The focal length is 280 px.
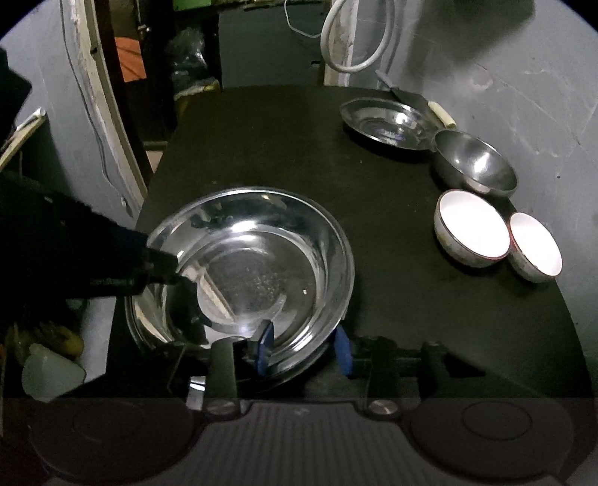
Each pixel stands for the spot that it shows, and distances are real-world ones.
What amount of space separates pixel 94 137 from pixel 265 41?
718mm

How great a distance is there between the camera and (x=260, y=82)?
0.984 m

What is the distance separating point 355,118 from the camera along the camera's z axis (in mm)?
377

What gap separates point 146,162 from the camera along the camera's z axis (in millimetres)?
935

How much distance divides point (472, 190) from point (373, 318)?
19.1cm

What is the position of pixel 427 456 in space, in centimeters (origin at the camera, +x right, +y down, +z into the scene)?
(2.3, 3.6, 3.7)

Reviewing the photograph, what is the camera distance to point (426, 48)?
16.53 inches

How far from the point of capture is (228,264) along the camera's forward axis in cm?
20.5

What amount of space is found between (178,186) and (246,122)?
0.533 ft

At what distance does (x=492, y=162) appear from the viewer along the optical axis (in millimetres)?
295

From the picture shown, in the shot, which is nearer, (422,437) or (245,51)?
(422,437)

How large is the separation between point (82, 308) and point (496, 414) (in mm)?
1355

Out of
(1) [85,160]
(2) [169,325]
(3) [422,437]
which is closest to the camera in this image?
(3) [422,437]

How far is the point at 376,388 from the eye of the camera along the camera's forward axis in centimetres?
6.4

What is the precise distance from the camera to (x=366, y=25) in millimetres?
530

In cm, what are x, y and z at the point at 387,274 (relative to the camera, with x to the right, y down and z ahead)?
(7.4, 1.4, 23.5)

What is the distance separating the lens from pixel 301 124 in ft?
1.232

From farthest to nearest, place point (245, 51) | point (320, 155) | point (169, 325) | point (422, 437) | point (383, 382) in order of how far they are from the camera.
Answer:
1. point (245, 51)
2. point (320, 155)
3. point (169, 325)
4. point (383, 382)
5. point (422, 437)

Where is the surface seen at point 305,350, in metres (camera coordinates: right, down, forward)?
(0.002, 0.049, 0.143)

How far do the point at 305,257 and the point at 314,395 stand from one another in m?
0.099

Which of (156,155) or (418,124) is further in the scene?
(156,155)

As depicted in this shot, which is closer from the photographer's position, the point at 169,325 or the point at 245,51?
the point at 169,325

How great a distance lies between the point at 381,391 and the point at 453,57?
56.4cm
